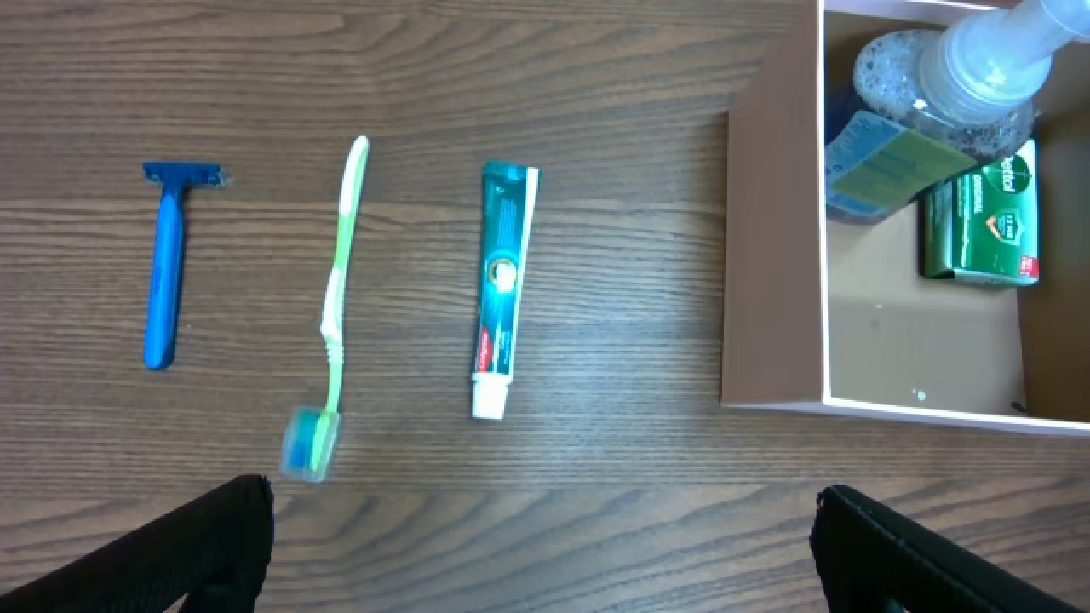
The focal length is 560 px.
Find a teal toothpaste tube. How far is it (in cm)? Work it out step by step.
Pixel: (508, 177)
Edge pixels: (497, 418), (512, 164)
Size in the image = √((512 − 497)² + (418 − 164)²) = 254 px
Real size ≈ 14.4 cm
Depth = focal length × real size / size in the image = 560 × 14.4 / 254 = 31.7 cm
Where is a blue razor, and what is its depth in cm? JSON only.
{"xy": [183, 176], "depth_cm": 30.0}
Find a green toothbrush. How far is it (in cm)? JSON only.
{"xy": [312, 433], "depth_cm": 27.6}
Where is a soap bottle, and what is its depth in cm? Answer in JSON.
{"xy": [929, 118], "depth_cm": 23.5}
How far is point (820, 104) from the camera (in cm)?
23.2
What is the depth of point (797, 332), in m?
0.234
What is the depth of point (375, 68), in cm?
33.2
